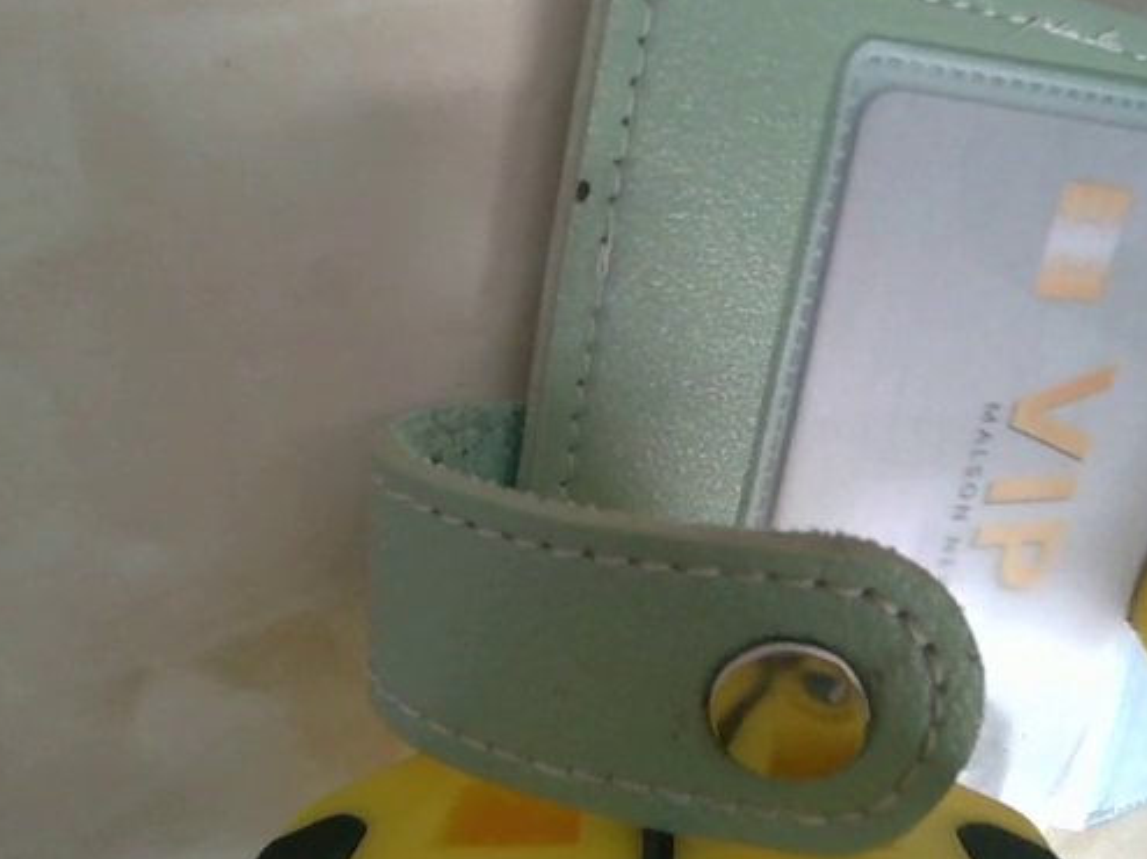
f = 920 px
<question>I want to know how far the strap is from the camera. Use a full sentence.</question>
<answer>The distance from the camera to the strap comes out to 5.6 centimetres.</answer>
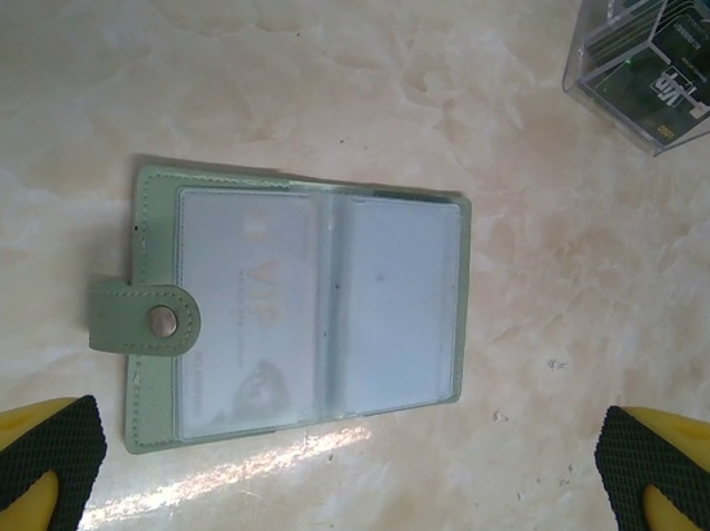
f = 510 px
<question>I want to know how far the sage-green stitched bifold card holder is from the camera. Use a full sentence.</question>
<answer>The distance from the camera to the sage-green stitched bifold card holder comes out to 20.7 centimetres.</answer>
